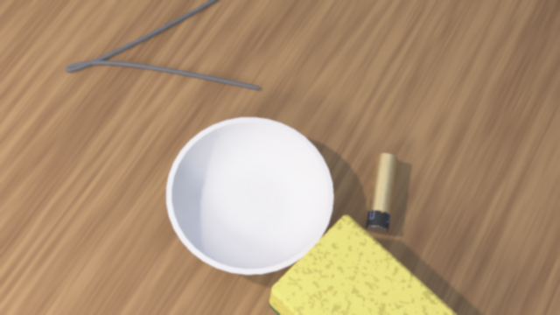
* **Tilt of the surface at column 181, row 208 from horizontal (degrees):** 53
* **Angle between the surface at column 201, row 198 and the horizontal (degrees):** 23
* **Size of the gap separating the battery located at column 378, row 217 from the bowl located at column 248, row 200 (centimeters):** 2.8
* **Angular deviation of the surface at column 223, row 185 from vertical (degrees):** 90
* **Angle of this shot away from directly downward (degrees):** 23
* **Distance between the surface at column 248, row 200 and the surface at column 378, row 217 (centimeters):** 8.2
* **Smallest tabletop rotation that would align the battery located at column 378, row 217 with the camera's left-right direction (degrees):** 79
